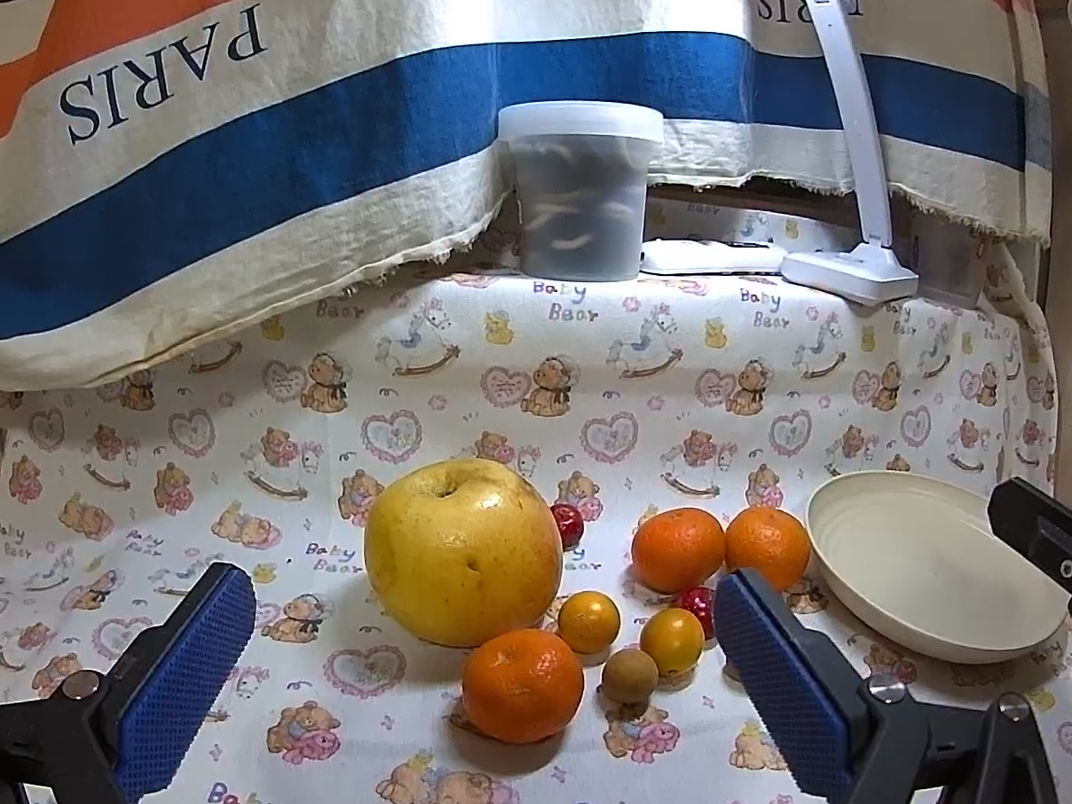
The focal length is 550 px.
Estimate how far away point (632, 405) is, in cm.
32.4
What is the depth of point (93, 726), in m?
0.05
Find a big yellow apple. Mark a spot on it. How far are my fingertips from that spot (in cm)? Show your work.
Where the fingertips would meet: at (478, 553), depth ≈ 13.1 cm
Big yellow apple: at (461, 537), depth ≈ 20.8 cm
Forward = object depth − fingertip depth = 20.8 − 13.1 = 7.7 cm
Right of the fingertips ≈ -0.7 cm
Down from the fingertips ≈ 1.4 cm
Total distance = √(forward² + right² + down²) = √(7.7² + (-0.7)² + 1.4²) = 7.9 cm
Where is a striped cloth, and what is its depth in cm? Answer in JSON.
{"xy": [194, 76], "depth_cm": 22.1}
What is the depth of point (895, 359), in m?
0.32
